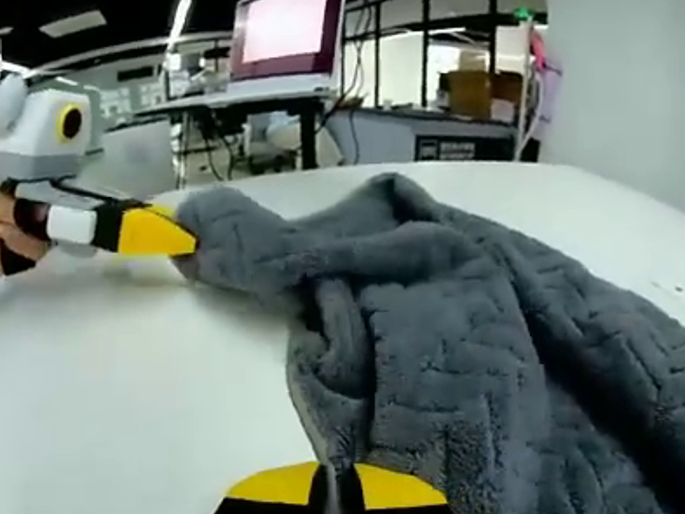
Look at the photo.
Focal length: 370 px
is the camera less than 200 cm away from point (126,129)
nope
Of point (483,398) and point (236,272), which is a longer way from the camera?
point (236,272)
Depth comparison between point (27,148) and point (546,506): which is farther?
point (27,148)
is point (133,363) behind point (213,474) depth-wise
yep
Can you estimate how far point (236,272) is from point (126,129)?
approximately 318.3 cm
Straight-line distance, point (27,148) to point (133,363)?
approximately 16.2 cm
